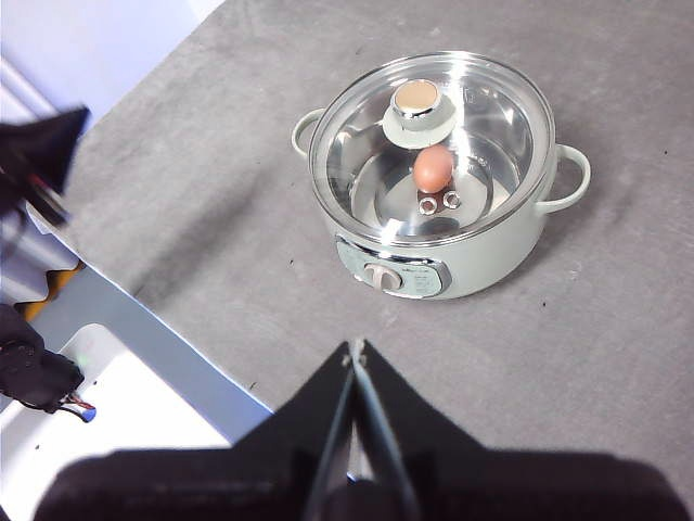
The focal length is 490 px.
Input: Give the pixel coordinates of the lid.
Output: (488, 121)
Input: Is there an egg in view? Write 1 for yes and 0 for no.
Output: 1
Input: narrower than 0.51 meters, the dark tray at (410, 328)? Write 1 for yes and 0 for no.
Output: Not found
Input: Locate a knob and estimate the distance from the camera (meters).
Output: (418, 105), 0.43 meters
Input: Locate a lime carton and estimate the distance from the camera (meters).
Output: Lime carton not visible
